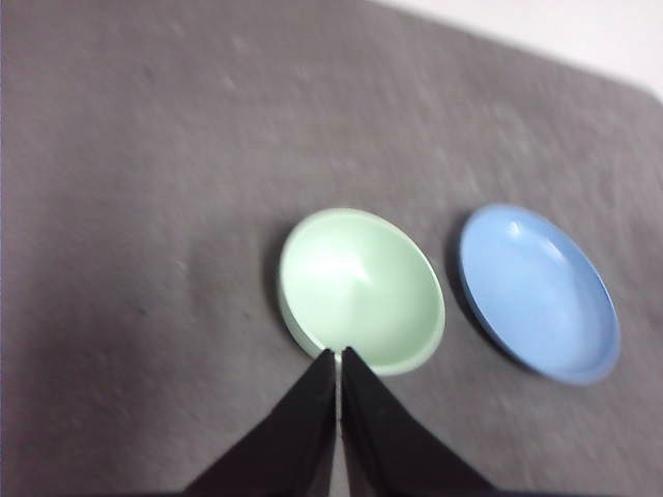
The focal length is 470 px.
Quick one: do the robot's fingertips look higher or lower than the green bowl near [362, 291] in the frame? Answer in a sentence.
The robot's fingertips are lower in the frame.
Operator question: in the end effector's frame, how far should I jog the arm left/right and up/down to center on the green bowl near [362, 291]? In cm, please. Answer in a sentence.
The gripper should go 1.9 centimeters right and 10.5 centimeters down.
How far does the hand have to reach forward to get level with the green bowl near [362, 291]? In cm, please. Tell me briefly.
Estimated 26.2 centimeters.
